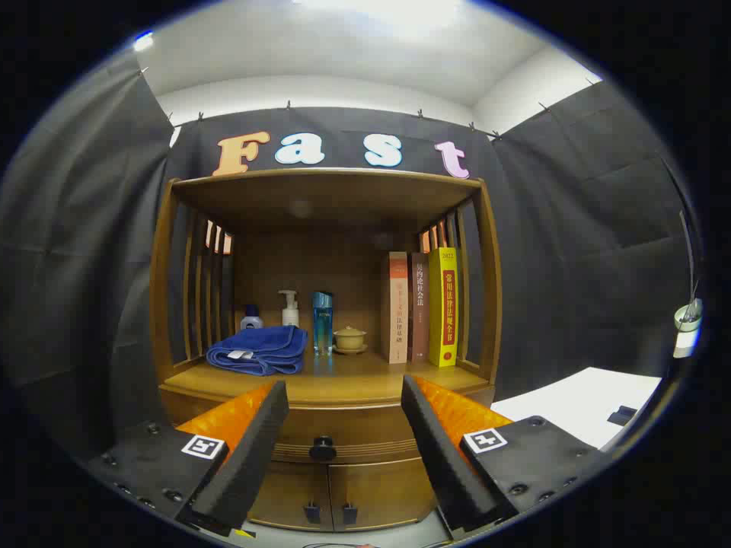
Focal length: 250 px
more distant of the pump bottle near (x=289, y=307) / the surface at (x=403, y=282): The pump bottle near (x=289, y=307)
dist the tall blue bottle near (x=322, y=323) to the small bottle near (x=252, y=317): 19.7 cm
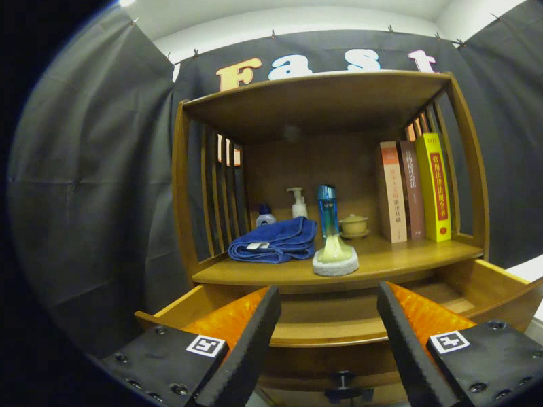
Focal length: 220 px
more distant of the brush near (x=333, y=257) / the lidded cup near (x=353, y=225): The lidded cup
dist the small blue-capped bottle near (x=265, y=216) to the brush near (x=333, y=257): 37.4 cm
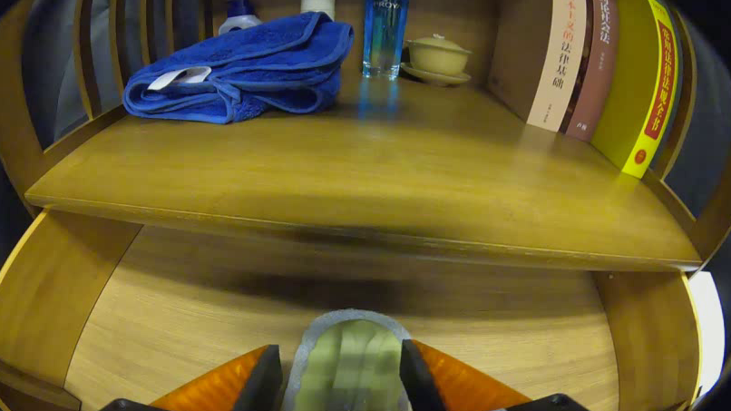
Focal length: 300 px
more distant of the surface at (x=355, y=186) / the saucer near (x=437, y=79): The saucer near (x=437, y=79)
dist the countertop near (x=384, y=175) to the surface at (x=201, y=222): 9.2 cm
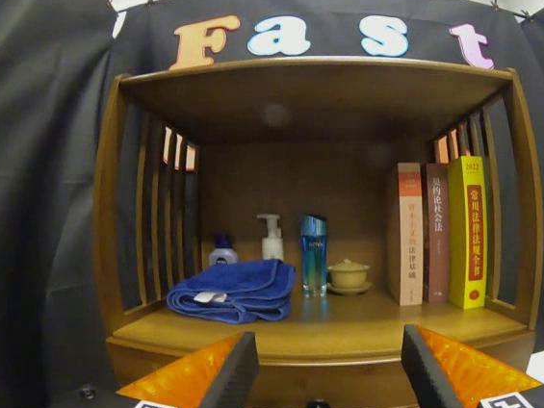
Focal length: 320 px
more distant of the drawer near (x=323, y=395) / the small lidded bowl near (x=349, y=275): The small lidded bowl
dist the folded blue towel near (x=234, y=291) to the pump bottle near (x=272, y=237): 22.5 cm
